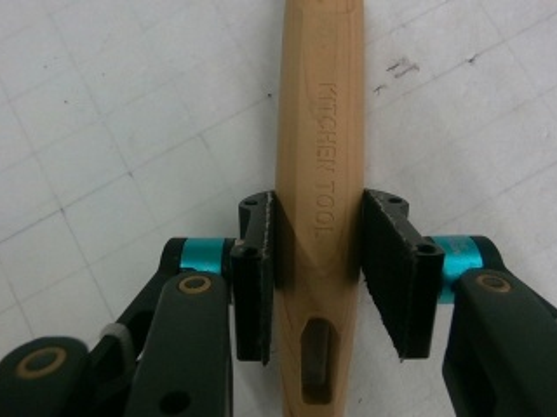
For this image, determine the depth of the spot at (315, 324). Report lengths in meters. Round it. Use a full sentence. In this image, the depth of the spot at (315, 324) is roughly 0.08 meters.
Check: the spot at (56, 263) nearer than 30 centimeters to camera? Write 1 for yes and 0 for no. 1
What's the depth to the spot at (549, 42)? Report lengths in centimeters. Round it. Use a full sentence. In camera coordinates, the spot at (549, 42) has a depth of 11 centimeters.
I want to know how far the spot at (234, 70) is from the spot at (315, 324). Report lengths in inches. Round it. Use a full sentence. The distance of the spot at (234, 70) from the spot at (315, 324) is about 3 inches.
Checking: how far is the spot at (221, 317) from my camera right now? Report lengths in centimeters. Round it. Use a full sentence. The spot at (221, 317) appears at a camera distance of 6 centimeters.
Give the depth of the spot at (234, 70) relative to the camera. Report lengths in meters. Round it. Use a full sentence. The spot at (234, 70) has a depth from the camera of 0.12 meters.
